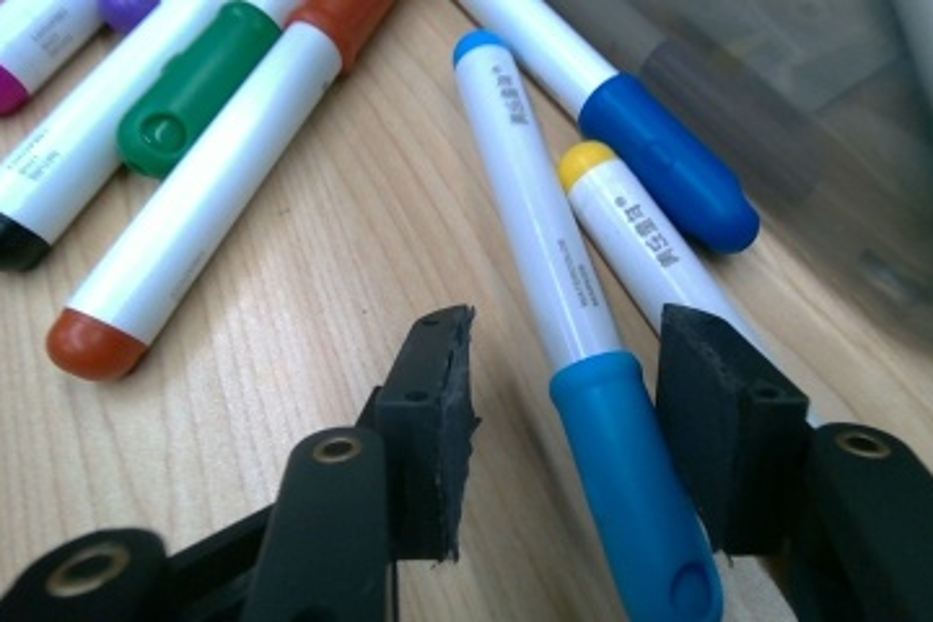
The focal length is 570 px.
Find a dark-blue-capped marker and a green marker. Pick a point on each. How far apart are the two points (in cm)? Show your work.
Dark-blue-capped marker: pixel (690, 185), depth ≈ 11.7 cm
Green marker: pixel (164, 123), depth ≈ 12.1 cm
Offset across the image ≈ 11.3 cm
Depth offset = 12.1 - 11.7 = 0.4 cm
Straight-line distance = sqrt(offset across the image^2 + depth offset^2) = sqrt(11.3^2 + 0.4^2) = 11.3 cm
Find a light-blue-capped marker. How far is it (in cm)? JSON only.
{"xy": [646, 519], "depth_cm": 7.5}
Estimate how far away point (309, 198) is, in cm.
13.0
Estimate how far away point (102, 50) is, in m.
0.15
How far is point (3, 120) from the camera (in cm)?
13.6
